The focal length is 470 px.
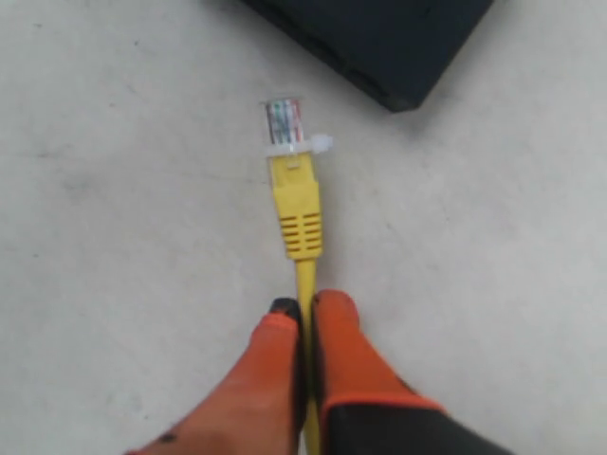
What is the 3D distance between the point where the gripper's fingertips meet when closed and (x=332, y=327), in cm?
2.5

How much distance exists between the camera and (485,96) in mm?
140

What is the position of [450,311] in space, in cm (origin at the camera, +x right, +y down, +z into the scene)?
(4.7, 3.3, 14.8)

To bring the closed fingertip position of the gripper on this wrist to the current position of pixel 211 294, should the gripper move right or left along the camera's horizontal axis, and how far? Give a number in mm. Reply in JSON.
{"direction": "left", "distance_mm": 29}

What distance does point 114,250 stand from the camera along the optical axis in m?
0.137

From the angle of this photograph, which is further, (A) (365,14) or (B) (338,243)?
(B) (338,243)

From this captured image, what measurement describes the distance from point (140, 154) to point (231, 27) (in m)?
0.044

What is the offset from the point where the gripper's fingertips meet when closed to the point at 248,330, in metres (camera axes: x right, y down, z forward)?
(-0.018, 0.004, 0.023)

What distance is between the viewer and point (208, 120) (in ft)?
0.441

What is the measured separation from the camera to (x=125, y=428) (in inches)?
5.69

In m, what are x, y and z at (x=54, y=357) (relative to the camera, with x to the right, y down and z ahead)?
(-0.073, 0.044, 0.140)

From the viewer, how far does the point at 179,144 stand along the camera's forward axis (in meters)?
0.135

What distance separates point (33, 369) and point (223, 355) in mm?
56

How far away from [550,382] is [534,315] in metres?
0.024

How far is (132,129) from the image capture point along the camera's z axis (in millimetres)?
133

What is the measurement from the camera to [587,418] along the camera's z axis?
15.7cm

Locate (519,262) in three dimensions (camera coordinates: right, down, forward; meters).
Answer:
(0.068, 0.017, 0.148)

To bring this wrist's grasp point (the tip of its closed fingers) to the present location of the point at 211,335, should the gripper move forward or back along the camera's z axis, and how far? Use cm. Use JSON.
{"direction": "forward", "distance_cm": 2.3}

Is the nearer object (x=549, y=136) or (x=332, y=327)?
(x=332, y=327)

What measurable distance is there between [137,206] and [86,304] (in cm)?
3.3

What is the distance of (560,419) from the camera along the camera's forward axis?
0.156 meters

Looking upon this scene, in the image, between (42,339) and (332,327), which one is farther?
(42,339)

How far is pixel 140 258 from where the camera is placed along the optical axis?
138 mm

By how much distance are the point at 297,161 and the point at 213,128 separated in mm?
37

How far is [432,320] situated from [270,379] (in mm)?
83
